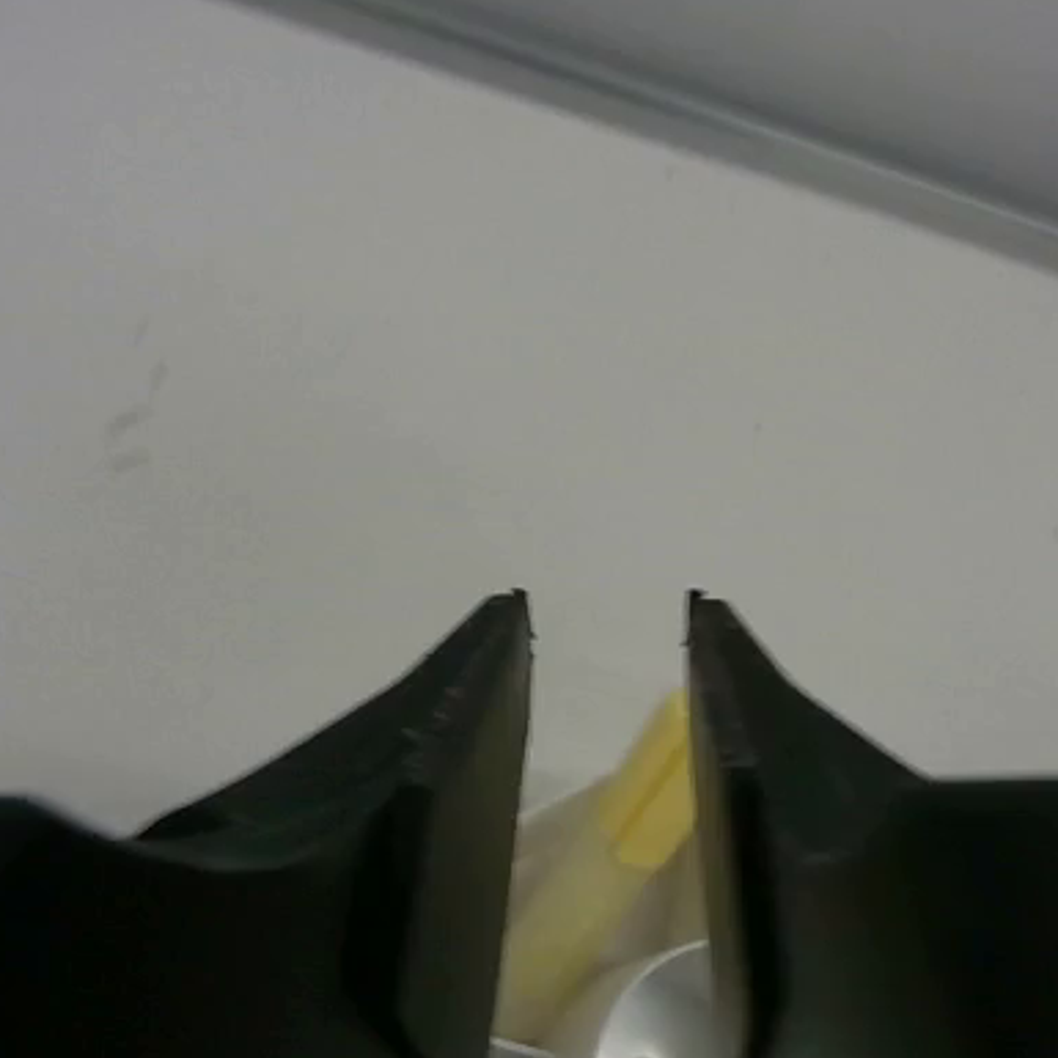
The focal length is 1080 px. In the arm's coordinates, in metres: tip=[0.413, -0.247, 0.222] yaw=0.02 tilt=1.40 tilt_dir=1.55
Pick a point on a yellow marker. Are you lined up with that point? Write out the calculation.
Yellow marker: at (572, 913)
Going straight down, the gripper lands at: (443, 892)
Offset right in the image: about 0.025 m
Offset up in the image: about -0.016 m
Image right, in the arm's axes = (cos(yaw), sin(yaw)) = (cos(0.02), sin(0.02)) = (1.000, 0.020)
Image up, in the arm's axes = (-sin(yaw), cos(yaw)) = (-0.020, 1.000)
Move = offset right * image right + offset up * image up = 0.025 * (1.000, 0.020) + (-0.016) * (-0.020, 1.000) = (0.025, -0.015) m
Target = tip + move = (0.413, -0.247) + (0.025, -0.015) = (0.438, -0.262) m
Distance to move = sqrt(0.025^2 + (-0.015)^2) = 0.029 m
Lined up (within 0.02 m)? 0.029 >= 0.02, so no
